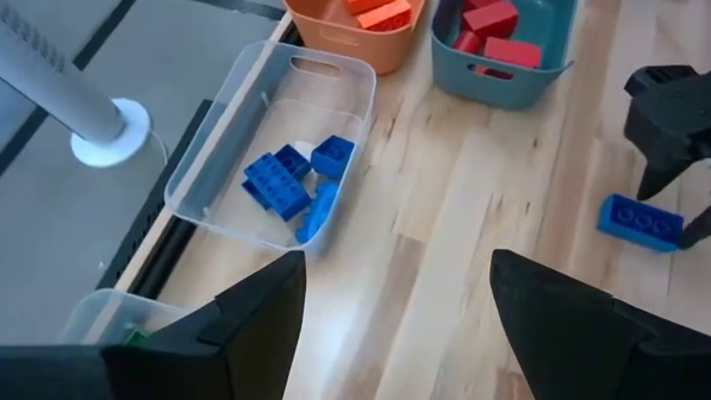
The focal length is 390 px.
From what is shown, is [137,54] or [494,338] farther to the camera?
[137,54]

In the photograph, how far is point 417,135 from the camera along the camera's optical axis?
16.77 inches

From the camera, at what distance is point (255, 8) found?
1.665 meters

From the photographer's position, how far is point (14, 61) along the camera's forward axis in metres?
1.039

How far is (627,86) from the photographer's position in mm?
320

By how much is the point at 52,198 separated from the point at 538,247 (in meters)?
1.655

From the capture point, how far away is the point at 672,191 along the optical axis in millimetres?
381

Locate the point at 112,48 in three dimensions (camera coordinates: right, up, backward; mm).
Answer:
(-1034, 647, -1647)

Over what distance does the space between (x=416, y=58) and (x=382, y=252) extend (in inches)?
9.63

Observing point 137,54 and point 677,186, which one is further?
point 137,54

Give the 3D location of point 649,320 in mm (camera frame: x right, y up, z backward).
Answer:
(50, -21, -64)

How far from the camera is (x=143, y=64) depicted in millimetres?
1599

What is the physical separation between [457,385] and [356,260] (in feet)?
0.464

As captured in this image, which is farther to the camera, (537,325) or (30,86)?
(30,86)

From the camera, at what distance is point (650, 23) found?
0.466 metres

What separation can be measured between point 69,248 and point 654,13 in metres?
1.657

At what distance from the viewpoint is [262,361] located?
7.4 cm

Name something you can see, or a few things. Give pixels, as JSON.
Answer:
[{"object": "clear bin", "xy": [269, 145]}]
